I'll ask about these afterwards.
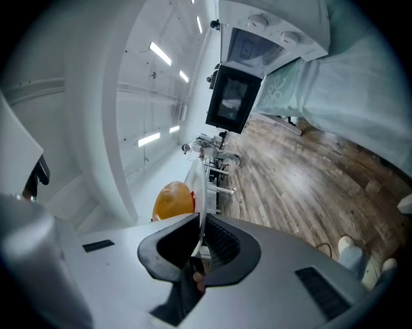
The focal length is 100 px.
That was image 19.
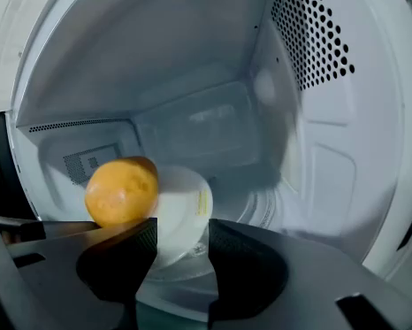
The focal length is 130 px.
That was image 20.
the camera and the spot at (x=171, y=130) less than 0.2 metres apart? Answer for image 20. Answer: Nope
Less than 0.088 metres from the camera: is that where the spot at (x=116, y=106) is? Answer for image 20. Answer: Nope
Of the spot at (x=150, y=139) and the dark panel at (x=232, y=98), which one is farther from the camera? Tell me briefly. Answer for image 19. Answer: The spot at (x=150, y=139) is further.
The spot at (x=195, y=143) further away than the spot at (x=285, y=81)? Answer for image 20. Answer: Yep
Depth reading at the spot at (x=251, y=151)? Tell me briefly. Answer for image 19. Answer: It's 2.01 metres away.
